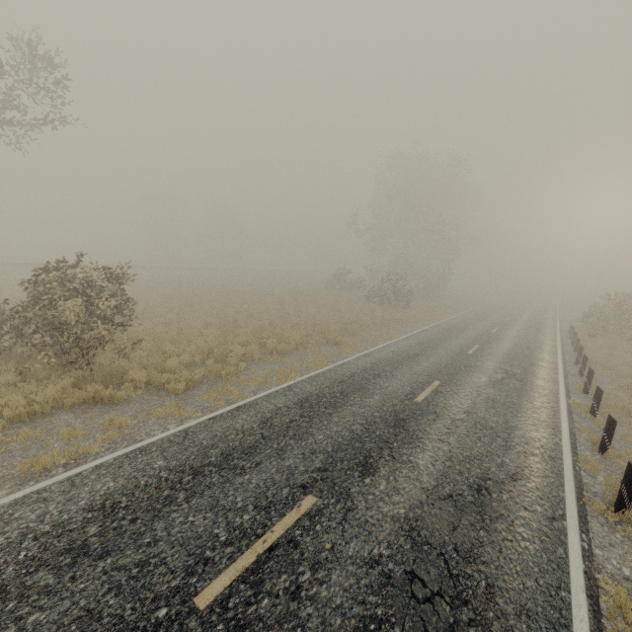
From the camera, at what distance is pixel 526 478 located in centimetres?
654

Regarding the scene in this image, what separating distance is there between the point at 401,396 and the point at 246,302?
17.5 meters

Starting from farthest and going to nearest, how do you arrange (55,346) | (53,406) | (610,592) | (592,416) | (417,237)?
1. (417,237)
2. (55,346)
3. (592,416)
4. (53,406)
5. (610,592)

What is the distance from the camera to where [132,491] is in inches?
206

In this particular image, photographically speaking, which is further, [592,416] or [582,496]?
[592,416]

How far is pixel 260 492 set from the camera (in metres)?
5.40

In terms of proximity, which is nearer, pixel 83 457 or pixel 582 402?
pixel 83 457

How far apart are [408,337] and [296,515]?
14329 mm

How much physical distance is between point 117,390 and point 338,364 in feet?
24.3

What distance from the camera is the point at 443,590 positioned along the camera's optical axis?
4.10 m

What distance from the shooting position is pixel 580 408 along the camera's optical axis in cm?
1062

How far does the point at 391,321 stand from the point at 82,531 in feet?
63.7

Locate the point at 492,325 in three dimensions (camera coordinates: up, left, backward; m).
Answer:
(-0.71, -13.26, -23.77)

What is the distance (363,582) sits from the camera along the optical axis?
4070mm

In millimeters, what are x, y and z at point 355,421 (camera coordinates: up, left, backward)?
(-2673, -991, -8031)

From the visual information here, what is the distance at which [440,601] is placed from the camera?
3.95 metres

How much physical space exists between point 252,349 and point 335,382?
4.00m

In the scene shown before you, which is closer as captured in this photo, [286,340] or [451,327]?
[286,340]

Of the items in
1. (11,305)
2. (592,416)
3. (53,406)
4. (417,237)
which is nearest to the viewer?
(53,406)

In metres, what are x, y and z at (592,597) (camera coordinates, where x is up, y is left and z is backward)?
(-3.84, -3.76, -4.30)

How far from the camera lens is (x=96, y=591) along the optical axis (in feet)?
12.1

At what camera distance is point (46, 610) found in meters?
3.45
